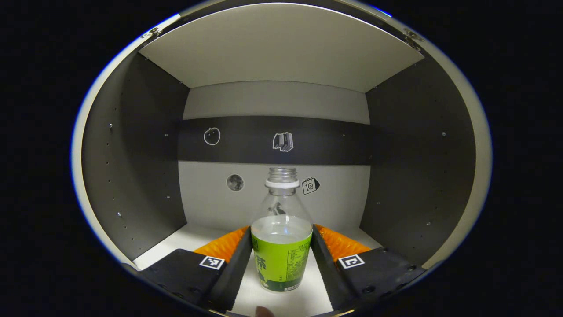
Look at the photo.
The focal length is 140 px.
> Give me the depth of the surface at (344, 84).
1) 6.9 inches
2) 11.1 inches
2
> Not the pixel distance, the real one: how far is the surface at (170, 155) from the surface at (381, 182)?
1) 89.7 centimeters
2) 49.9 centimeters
2
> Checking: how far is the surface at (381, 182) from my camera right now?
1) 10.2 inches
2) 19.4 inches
1
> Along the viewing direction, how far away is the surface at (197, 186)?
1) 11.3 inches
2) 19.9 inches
1
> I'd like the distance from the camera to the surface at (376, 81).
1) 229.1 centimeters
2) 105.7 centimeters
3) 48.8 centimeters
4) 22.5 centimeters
4
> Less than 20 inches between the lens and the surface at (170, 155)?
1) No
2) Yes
2
